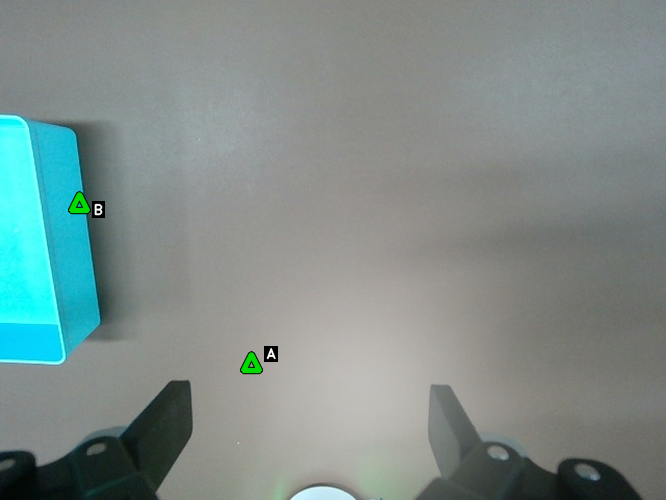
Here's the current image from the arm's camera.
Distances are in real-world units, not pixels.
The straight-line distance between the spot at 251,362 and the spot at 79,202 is 14 inches.
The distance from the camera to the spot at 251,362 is 25 inches.
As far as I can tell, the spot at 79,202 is 23 inches from the camera.
